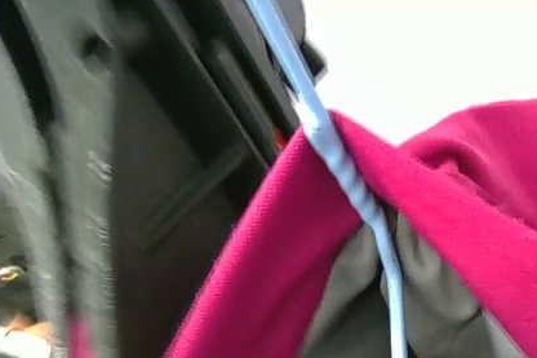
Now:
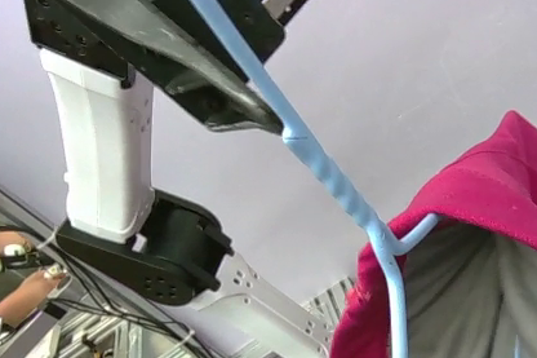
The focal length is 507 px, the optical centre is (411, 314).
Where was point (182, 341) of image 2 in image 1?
out of view
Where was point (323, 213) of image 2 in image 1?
hidden
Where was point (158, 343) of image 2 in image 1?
hidden
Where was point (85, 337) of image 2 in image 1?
hidden
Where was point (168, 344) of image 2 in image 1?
hidden
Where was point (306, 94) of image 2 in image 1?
hidden
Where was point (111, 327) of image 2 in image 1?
hidden
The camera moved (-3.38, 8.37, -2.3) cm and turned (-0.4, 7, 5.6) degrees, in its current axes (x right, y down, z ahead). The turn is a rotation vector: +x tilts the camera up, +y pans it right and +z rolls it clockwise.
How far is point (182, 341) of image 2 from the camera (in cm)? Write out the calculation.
Match in image 1: out of view, so can't triangulate
Depth by eye ≈ 90.1 cm
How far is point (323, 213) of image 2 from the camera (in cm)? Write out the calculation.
Match in image 1: hidden, so can't triangulate
Depth by eye ≈ 87.8 cm
